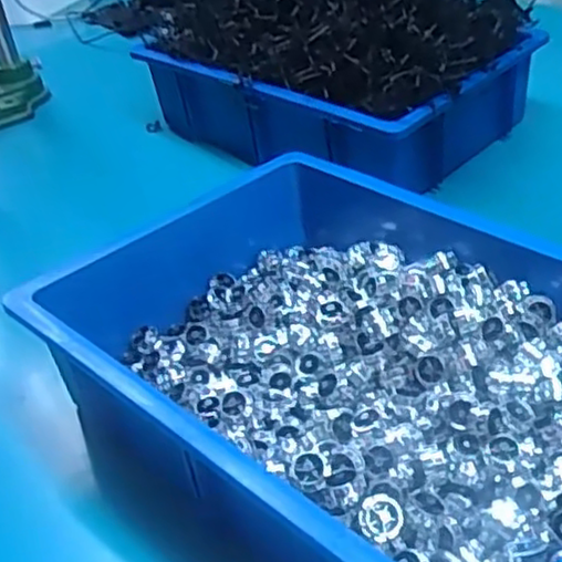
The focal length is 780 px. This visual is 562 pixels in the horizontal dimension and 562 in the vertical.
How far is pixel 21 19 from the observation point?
1.86 m

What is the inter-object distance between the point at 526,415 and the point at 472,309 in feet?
0.30

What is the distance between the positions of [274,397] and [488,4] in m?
0.58

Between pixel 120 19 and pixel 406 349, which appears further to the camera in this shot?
pixel 120 19

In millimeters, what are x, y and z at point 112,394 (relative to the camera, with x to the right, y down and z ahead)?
(-110, 74, 521)

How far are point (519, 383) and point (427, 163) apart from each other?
37.2 cm

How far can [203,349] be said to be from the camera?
65.2cm

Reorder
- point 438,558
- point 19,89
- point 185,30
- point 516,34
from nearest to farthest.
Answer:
1. point 438,558
2. point 516,34
3. point 185,30
4. point 19,89

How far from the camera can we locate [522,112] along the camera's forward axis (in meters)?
1.01

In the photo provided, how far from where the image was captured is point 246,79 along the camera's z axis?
0.92 metres

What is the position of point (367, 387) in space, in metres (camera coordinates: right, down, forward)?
(0.062, 0.077, 0.555)

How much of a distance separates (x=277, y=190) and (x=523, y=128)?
43.6cm

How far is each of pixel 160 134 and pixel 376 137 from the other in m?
0.44

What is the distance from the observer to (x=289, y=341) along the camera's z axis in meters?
0.62

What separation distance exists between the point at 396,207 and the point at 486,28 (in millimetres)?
286

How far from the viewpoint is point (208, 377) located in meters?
0.63

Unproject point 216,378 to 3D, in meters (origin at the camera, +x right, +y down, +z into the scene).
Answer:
(-0.051, 0.078, 0.623)

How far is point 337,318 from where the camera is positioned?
0.61 metres

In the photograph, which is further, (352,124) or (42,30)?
(42,30)

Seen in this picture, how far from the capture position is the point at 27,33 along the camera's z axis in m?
1.81

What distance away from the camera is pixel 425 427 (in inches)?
19.99

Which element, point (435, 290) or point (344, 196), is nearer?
point (435, 290)

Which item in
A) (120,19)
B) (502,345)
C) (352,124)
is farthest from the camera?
(120,19)
